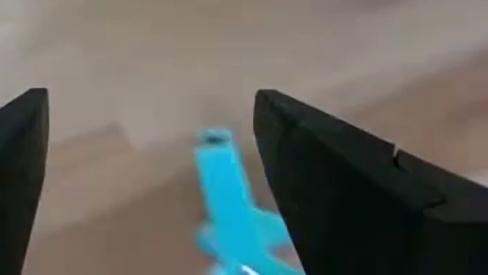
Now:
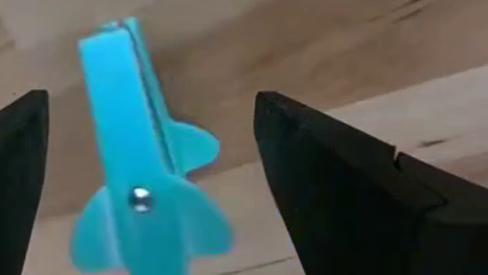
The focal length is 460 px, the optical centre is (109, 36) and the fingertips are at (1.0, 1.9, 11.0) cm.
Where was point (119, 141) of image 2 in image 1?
[233, 232]
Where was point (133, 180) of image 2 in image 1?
[242, 260]
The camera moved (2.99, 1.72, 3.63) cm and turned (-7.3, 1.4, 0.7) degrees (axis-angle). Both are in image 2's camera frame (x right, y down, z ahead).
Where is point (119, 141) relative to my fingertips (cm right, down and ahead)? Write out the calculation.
Same point in image 1: (233, 232)
Lens distortion: small
With the camera's turn undone = (233, 232) rotated by (7.3, -1.4, -0.7) degrees = (218, 164)
Shift in x = 218 - 119 = 99 px
Pixels from centre = 218 - 109 = 109 px
Depth = (focal length × move right - pixels from centre × move ahead) / shift = (460 × 2.99 - 109 × 3.63) / 99 = (1375.4 - 395.67) / 99 = 979.73 / 99 = 9.9 cm
Right of the camera = (x - centre x) × depth / focal length = (119 - 109) × 9.9 / 460 = 0.2 cm
Down from the camera = (y - centre y) × depth / focal length = (141 - 36) × 9.9 / 460 = 2.3 cm
Offset = (right, down, depth) - fingertips = (0.2, 2.3, 9.9) - (1.0, 1.9, 11.0) = (-0.8, 0.4, -1.1) cm
If I closed now, would that point be between the fingertips? yes
